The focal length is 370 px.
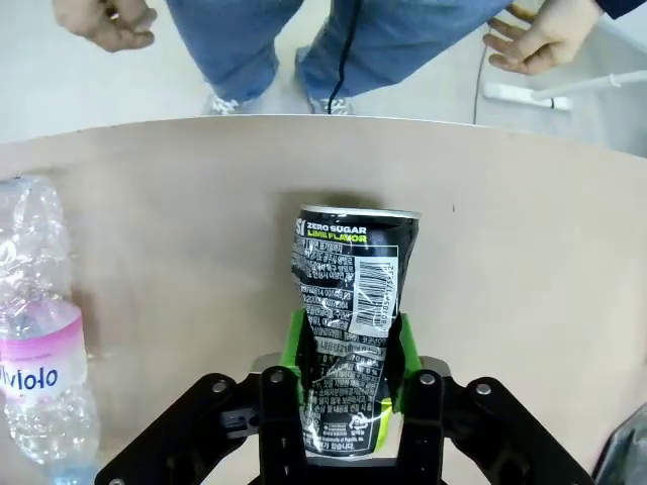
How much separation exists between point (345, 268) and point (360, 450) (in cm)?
8.1

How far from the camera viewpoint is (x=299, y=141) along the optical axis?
169 millimetres

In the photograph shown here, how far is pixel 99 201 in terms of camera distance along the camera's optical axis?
0.15 metres

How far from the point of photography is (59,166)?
145 mm

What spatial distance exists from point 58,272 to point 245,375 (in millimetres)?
107

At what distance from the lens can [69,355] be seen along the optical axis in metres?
0.13

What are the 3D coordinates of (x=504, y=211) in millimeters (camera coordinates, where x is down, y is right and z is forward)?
(-21, 107, 198)

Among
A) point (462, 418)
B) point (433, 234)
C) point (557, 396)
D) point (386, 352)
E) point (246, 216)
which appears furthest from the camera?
point (557, 396)

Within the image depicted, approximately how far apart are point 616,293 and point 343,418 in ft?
0.84

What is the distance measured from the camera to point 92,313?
159mm

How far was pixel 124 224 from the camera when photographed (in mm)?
157

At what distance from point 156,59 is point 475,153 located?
0.91m

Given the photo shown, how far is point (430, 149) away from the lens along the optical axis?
18.3cm

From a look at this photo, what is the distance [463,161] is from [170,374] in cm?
19.4

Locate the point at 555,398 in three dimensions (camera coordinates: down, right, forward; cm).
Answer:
(12.2, 18.7, 23.6)

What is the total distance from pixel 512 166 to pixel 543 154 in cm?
3.0

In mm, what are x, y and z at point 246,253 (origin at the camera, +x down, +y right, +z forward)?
(2, -37, 172)

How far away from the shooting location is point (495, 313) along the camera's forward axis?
207 mm

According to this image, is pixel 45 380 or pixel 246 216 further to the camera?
pixel 246 216

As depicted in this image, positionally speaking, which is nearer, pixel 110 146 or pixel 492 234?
pixel 110 146

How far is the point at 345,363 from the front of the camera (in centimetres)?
13.8

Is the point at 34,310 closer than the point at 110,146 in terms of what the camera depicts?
Yes

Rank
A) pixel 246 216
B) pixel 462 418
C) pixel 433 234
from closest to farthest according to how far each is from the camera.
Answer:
pixel 462 418 < pixel 246 216 < pixel 433 234
